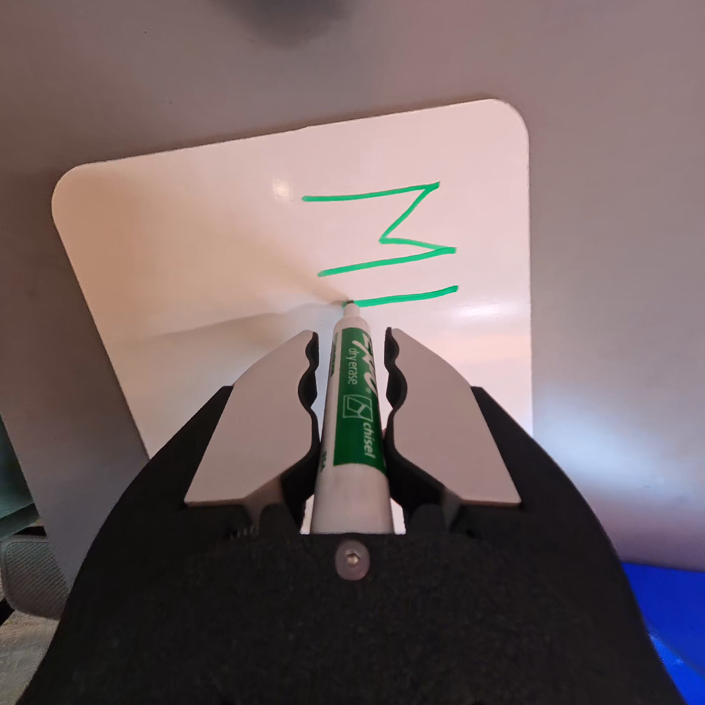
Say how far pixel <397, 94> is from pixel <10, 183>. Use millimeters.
183 mm.
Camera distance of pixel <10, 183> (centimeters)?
13.4 cm.
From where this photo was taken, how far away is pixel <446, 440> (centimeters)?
7.6 cm.
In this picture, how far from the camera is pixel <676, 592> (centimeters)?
20.3 cm.
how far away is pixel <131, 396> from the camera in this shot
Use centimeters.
16.2 cm.
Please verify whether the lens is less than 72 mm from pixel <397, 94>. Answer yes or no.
No.
